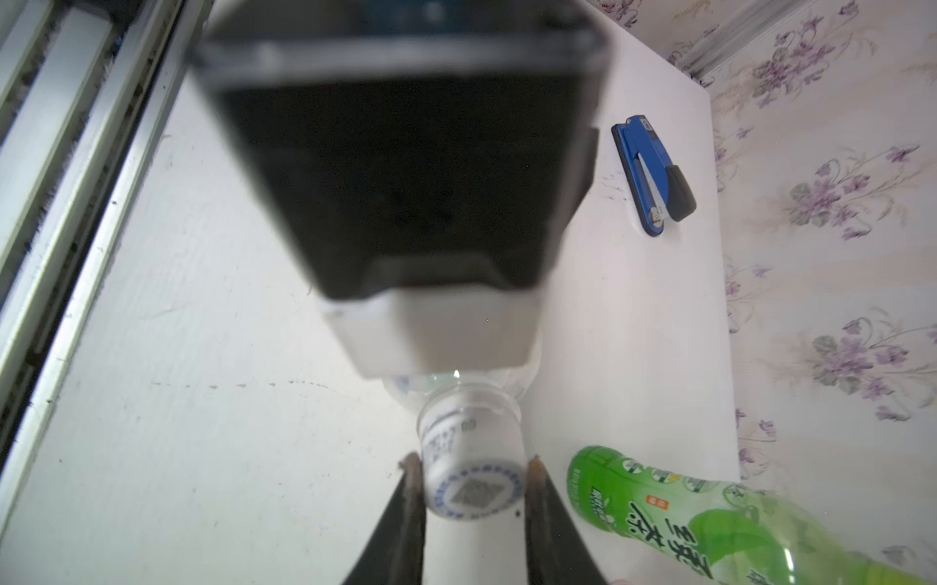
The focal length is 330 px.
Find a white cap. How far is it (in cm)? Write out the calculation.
Position in the image: (473, 454)
Endpoints: (421, 457), (523, 446)
Span in the image = √((523 - 421)² + (457 - 446)²) = 103 px
Real span ≈ 2.9 cm
Distance from the camera = focal length · real span / span in the image = 330 · 2.9 / 103 = 9.3 cm
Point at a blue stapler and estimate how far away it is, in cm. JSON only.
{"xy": [662, 196], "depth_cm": 43.6}
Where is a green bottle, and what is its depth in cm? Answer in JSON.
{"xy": [740, 535], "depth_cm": 20.3}
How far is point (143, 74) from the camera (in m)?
0.244
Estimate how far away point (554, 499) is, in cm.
7.7
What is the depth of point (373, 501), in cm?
25.7
